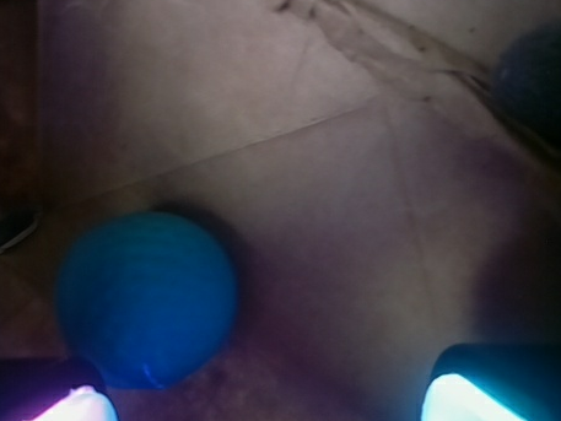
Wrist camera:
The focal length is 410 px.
depth from camera for the point at [122, 293]
Measure in centimeters.
Answer: 8.0
Find the depth of the point at [217, 241]. Measure in centimeters.
Answer: 10.1
What's the distance from my viewpoint to the point at [449, 168]? Measure in centimeters.
Answer: 7.7
What distance separates the point at [217, 241] from the point at [361, 333]? Measure in centimeters.
Answer: 4.1
Identify the one closer to the camera: the point at [20, 70] or the point at [517, 167].
Answer: point at [517, 167]
